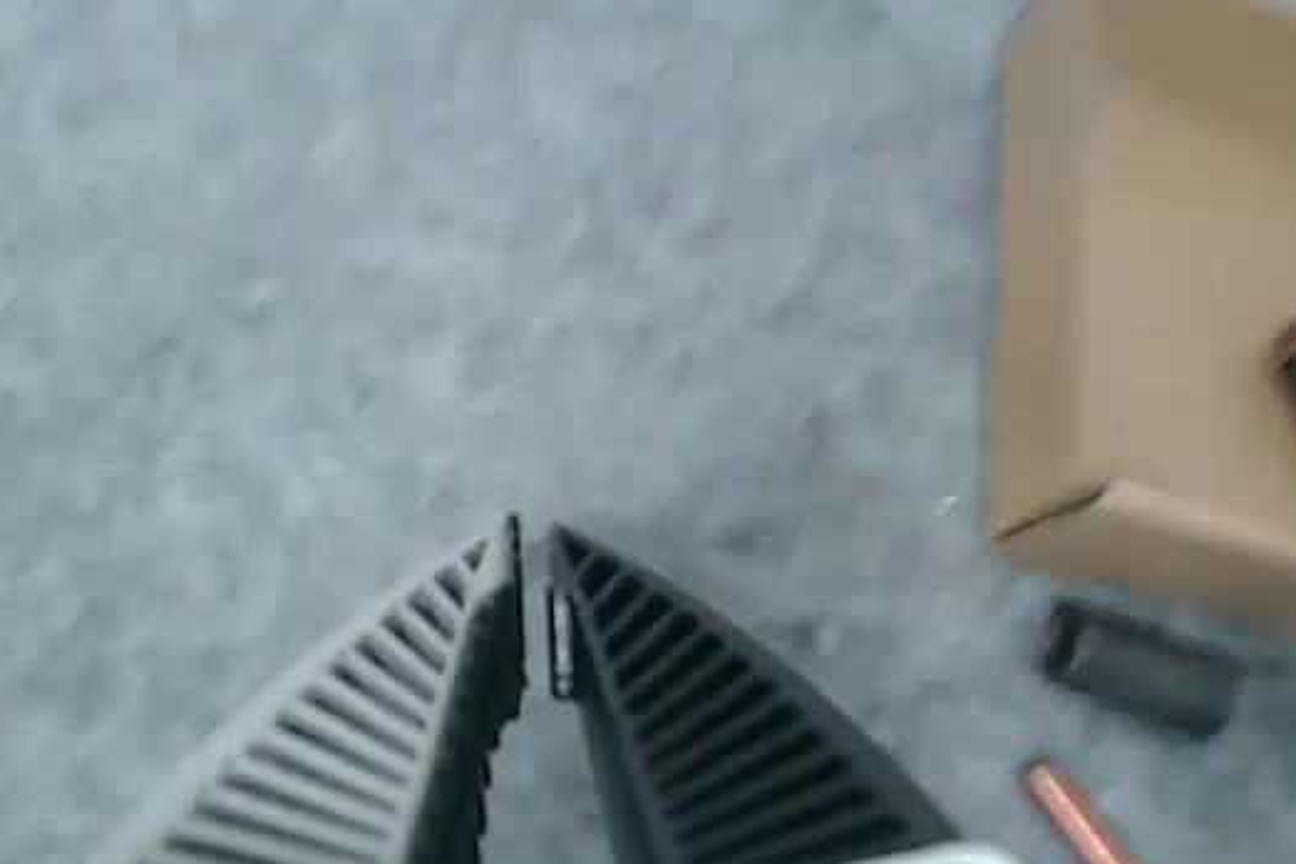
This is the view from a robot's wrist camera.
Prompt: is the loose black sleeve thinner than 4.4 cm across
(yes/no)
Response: Yes

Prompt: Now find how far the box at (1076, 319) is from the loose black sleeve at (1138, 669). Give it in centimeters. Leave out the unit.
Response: 6.7

